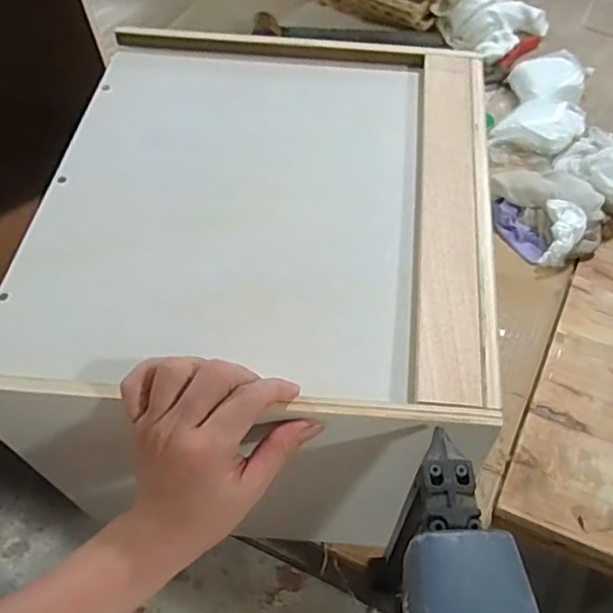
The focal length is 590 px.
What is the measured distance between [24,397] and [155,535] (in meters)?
0.16

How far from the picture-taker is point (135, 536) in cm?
33.1

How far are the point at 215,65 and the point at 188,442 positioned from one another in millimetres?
391

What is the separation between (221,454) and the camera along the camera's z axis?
318 millimetres

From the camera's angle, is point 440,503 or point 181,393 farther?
point 181,393

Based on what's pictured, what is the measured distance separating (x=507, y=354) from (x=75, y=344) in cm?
48.9

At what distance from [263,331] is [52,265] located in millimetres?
156

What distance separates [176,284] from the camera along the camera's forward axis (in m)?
0.46

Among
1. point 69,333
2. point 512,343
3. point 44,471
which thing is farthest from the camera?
point 512,343

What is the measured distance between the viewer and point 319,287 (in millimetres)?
456

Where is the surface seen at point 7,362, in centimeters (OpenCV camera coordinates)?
(-19.3, 3.9, 40.5)

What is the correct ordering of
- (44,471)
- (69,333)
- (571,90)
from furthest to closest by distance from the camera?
(571,90) > (44,471) > (69,333)

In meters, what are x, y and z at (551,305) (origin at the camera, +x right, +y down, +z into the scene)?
(0.315, 0.000, 0.732)

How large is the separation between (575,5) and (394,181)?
931 millimetres

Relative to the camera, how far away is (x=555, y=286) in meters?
0.75

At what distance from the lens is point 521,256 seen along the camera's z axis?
2.579 ft

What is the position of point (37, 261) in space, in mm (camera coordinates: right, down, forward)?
(-189, -29, 450)

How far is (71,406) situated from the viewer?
1.492ft

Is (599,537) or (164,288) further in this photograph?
(599,537)

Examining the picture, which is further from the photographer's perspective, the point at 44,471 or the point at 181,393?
the point at 44,471

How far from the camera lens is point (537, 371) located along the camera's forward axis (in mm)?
671

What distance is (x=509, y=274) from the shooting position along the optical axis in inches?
30.56

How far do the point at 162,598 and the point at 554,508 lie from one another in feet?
3.31
